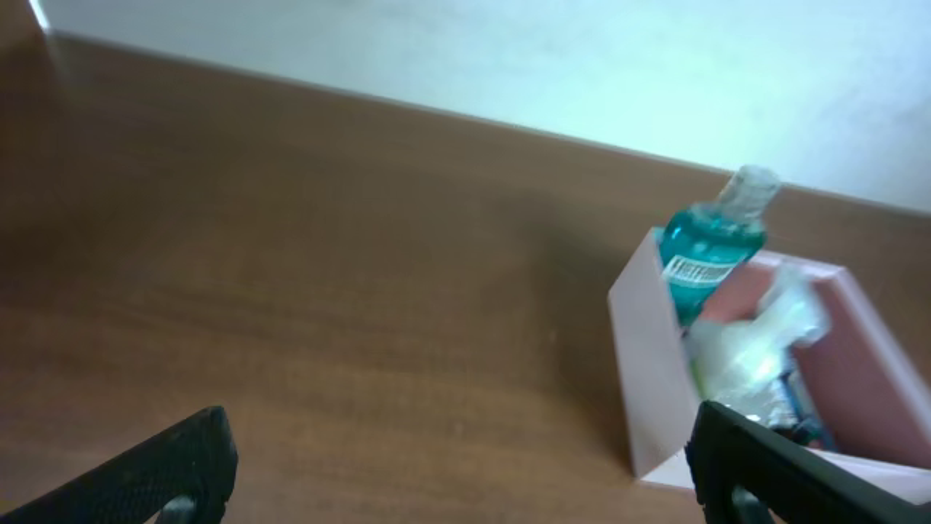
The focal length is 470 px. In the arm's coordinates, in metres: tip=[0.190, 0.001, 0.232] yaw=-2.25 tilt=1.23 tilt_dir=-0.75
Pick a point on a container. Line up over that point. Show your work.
Container: pixel (640, 364)
Spot straight below the gripper: below the picture
Gap right in the picture ≈ 0.189 m
Gap up in the picture ≈ 0.167 m
Picture right, in the arm's axes = (cos(yaw), sin(yaw)) = (cos(-2.25), sin(-2.25)) = (-0.628, -0.778)
Picture up, in the arm's axes = (-sin(yaw), cos(yaw)) = (0.778, -0.628)
Move = gap right × picture right + gap up × picture up = 0.189 × (-0.628, -0.778) + 0.167 × (0.778, -0.628) = (0.011, -0.252) m
New position = tip + move = (0.190, 0.001) + (0.011, -0.252) = (0.201, -0.251) m
Distance to move = √(0.011² + (-0.252)²) = 0.252 m
Already lined up (within 0.02 m)? 0.252 ≥ 0.02, so no
